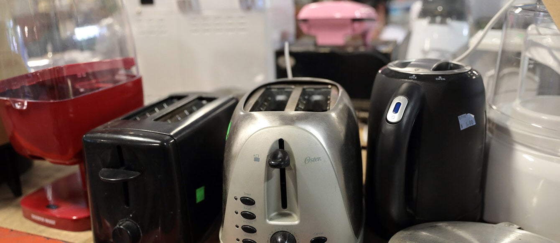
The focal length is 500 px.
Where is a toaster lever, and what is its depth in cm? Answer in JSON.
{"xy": [117, 175], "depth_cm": 65.5}
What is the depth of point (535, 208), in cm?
67.5
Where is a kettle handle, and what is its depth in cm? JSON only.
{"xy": [396, 156], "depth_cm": 63.7}
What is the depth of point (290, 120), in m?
0.61
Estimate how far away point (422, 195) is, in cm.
66.8
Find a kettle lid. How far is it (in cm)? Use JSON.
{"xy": [428, 67], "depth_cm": 68.6}
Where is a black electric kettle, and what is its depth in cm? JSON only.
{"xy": [424, 144], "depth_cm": 64.9}
